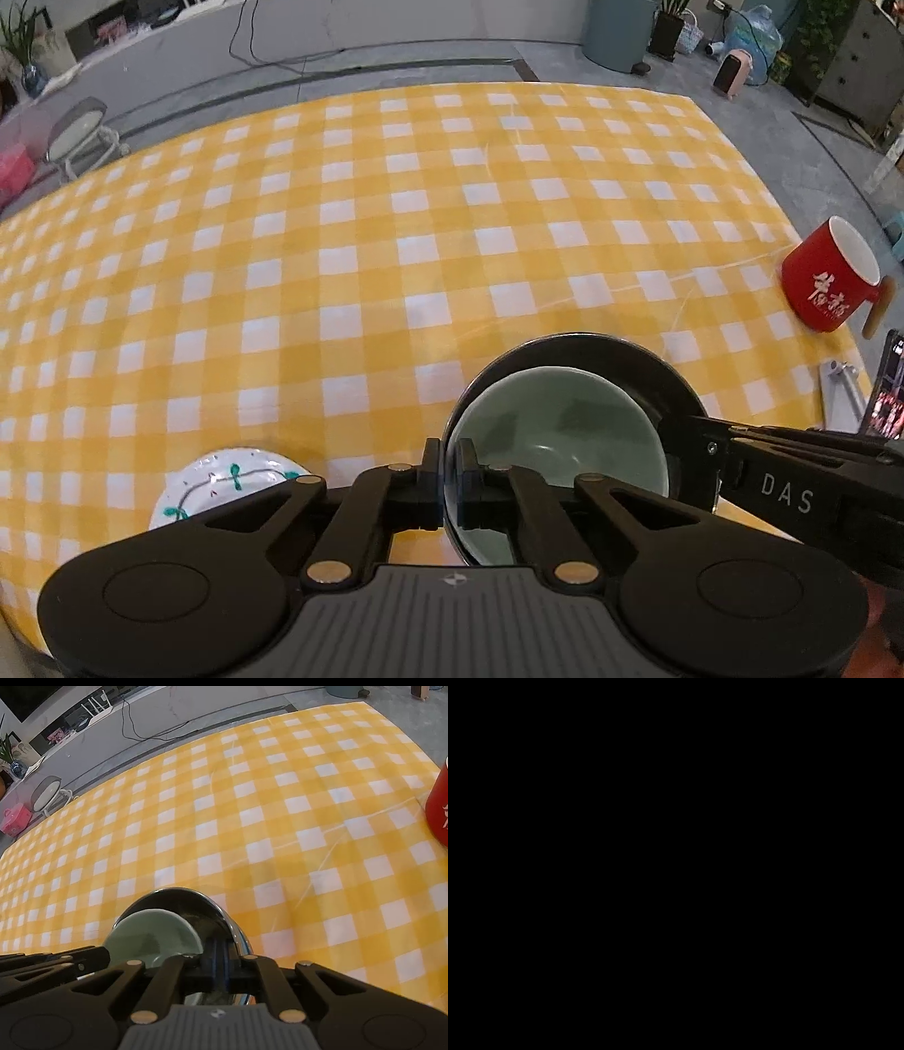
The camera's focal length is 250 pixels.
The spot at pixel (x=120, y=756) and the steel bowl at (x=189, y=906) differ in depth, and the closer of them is the steel bowl at (x=189, y=906).
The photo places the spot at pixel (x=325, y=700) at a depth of 3.8 feet.
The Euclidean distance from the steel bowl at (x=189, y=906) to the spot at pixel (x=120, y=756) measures 5.5 feet.
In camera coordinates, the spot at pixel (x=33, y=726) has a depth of 4.3 feet.
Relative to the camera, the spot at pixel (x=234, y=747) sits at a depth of 1.4 feet.
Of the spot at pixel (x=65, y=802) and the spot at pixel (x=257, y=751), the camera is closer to the spot at pixel (x=257, y=751).
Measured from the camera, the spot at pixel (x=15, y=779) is 5.0 feet away.
